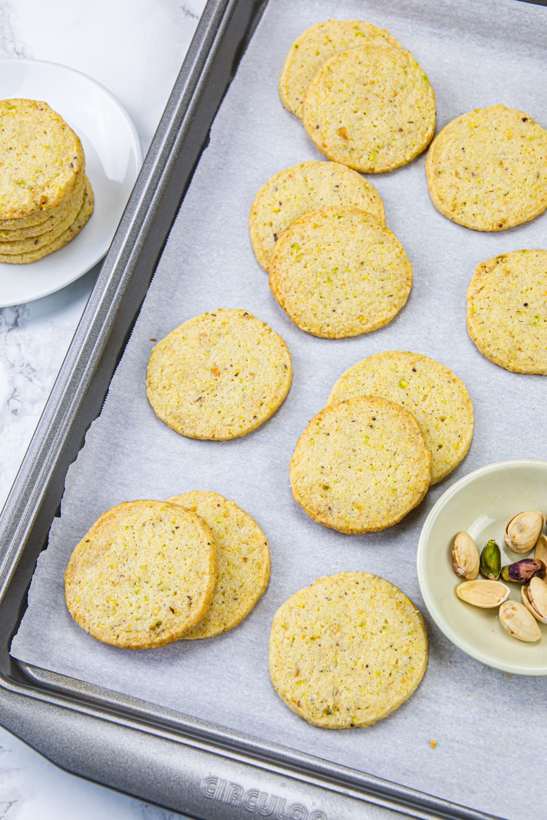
Tell me whether pixel column 362, row 13 is closer to the camera than the round cookie @ column 346, row 649. (Y/N)
N

Is it the pistachio nut @ column 483, row 593 or pixel column 207, row 296 that's farther from the camera?
Pixel column 207, row 296 is further.

Tell me the distance between the camera and pixel column 200, row 194. [millimetres]
About 474mm from the camera.

need distance the pistachio nut @ column 483, row 593 to the round cookie @ column 346, row 649
[millimetres]
Approximately 56mm.

What depth would a depth sensor at the camera report for pixel column 223, row 625? [millimetres]
Maybe 410mm.

How far would I have to move to get from pixel column 362, row 13 to pixel column 200, row 194 in a straight line? [millimetres]
Just about 119mm.

